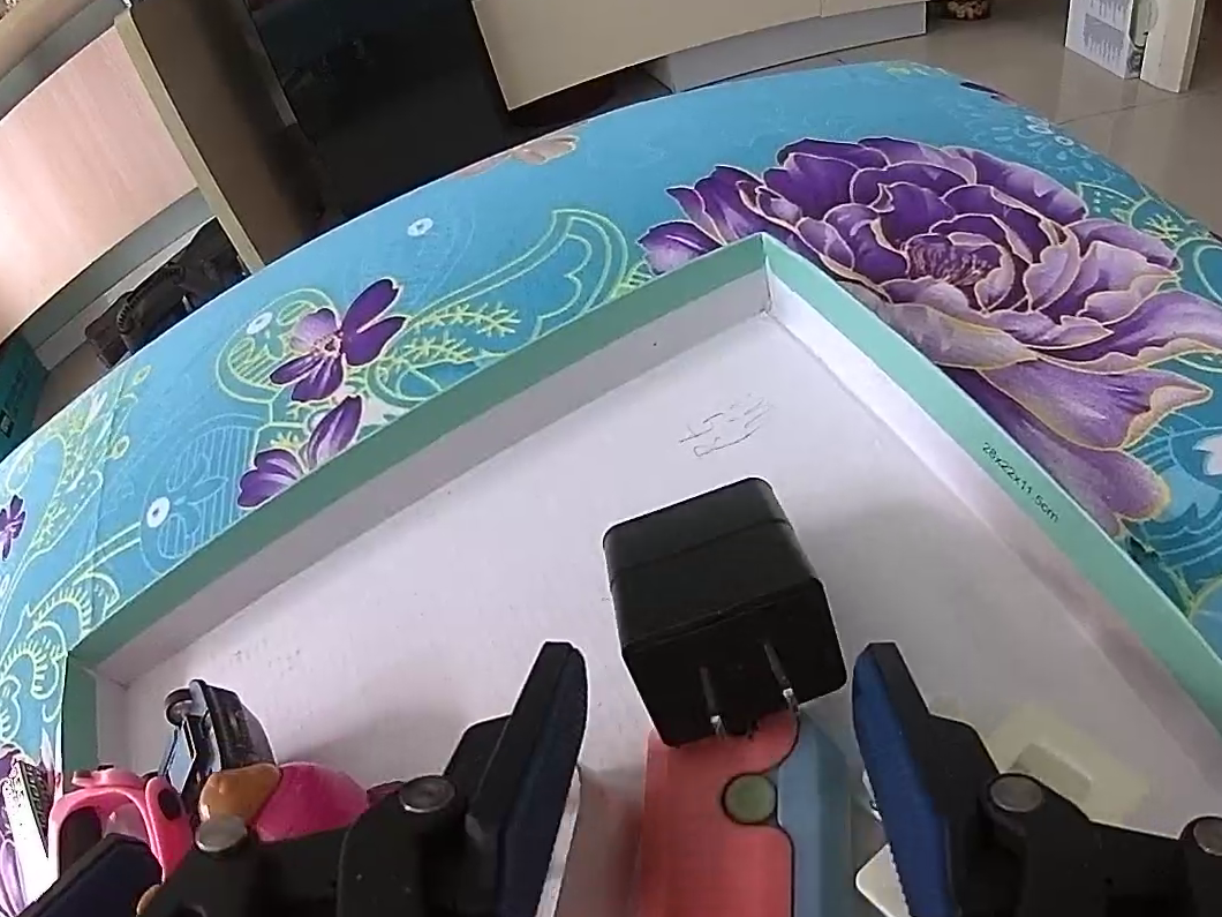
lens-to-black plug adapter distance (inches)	4.7
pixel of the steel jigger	no steel jigger in this image
